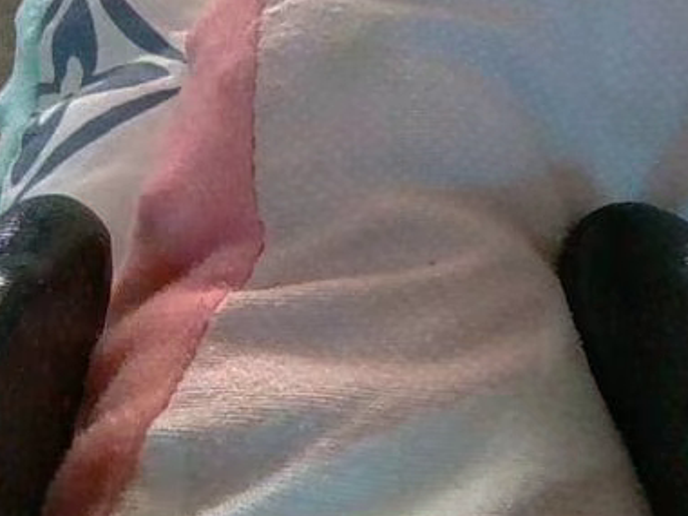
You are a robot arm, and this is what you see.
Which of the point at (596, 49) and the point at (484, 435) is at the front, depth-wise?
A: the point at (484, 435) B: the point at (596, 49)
A: the point at (484, 435)
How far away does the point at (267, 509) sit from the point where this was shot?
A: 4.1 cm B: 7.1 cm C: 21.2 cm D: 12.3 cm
B: 7.1 cm
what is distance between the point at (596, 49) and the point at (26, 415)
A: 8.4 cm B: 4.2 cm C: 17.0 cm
A: 8.4 cm
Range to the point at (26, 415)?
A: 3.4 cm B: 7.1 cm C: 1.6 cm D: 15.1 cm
B: 7.1 cm
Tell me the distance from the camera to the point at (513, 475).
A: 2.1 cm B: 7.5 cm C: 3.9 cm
B: 7.5 cm
